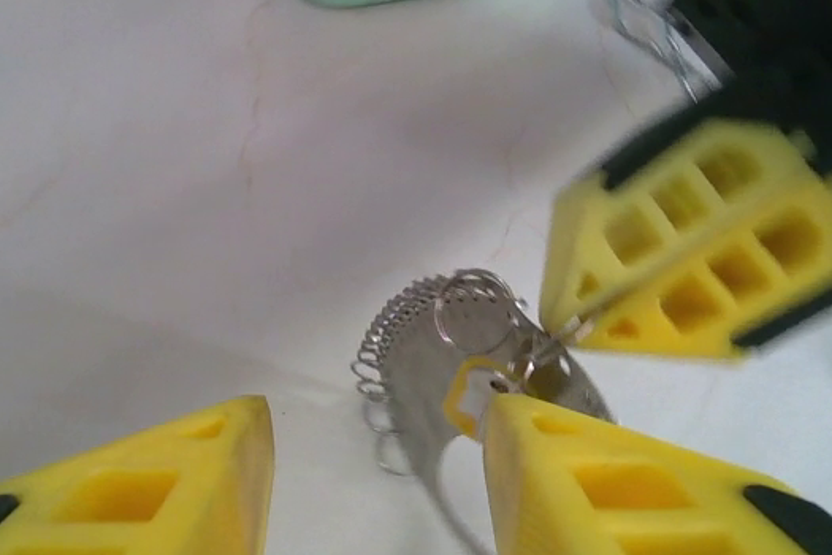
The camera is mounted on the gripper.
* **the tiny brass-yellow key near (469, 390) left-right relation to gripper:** right
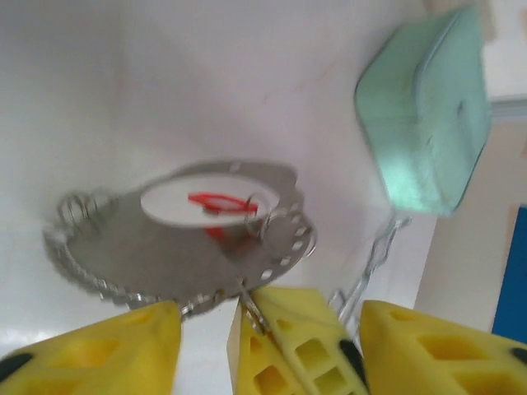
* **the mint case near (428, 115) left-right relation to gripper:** right
